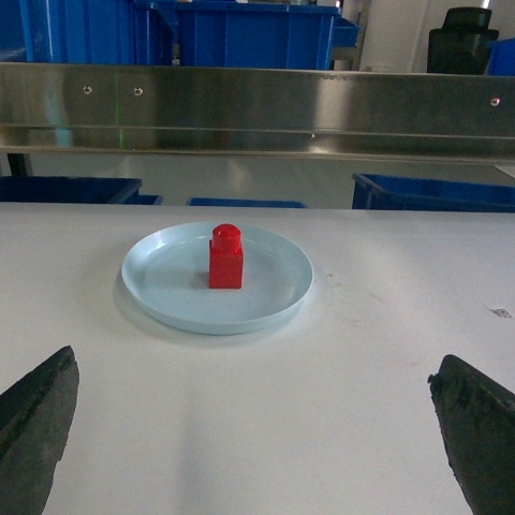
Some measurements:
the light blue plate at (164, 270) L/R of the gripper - Left.
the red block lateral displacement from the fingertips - Left by 0.3 cm.
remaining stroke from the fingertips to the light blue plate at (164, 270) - 29.0 cm.
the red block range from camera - 38.7 cm.
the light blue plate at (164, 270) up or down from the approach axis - Down.
